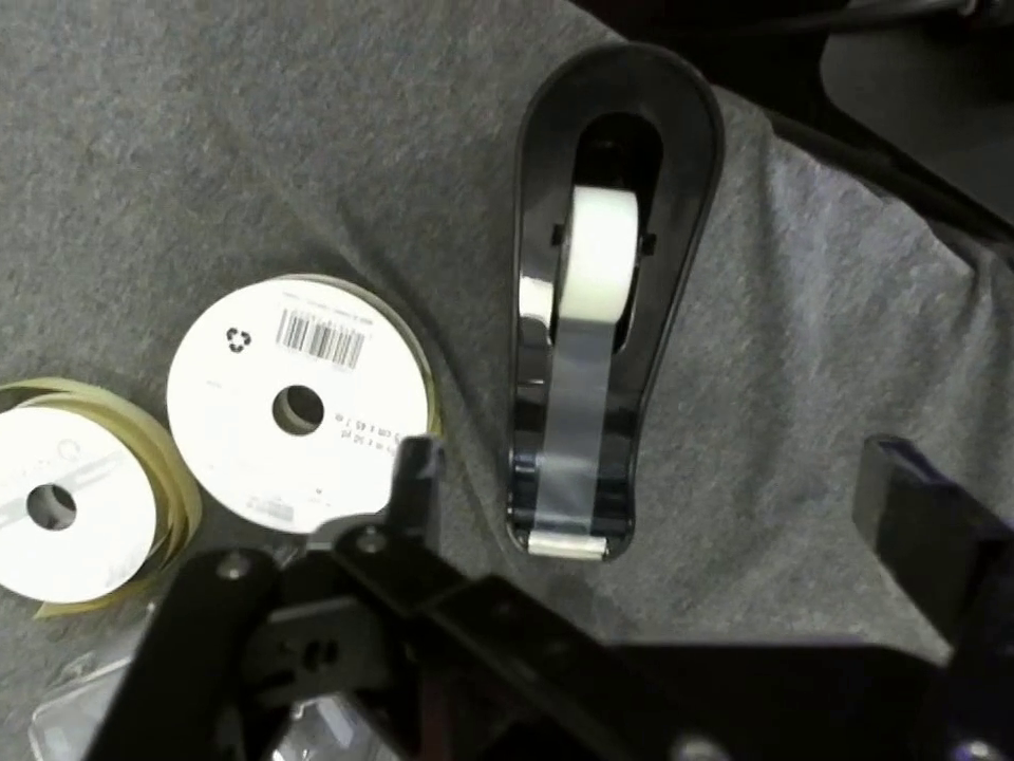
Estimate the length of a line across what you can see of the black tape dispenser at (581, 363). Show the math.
Actual size ≈ 16.6 cm
Endpoints: (547, 556), (639, 46)
Apparent size = sqrt((639 - 547)^2 + (556 - 46)^2) = 518 px
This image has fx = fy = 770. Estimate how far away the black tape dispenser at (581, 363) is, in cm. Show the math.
Distance = focal length * actual size / apparent size = 770 * 16.6 / 518 = 24.7 cm
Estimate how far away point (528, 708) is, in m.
0.08
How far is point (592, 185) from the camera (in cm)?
25.6
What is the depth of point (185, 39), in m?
0.29
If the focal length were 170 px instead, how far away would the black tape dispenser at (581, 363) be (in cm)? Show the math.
Distance = focal length * actual size / apparent size = 170 * 16.6 / 518 = 5.4 cm
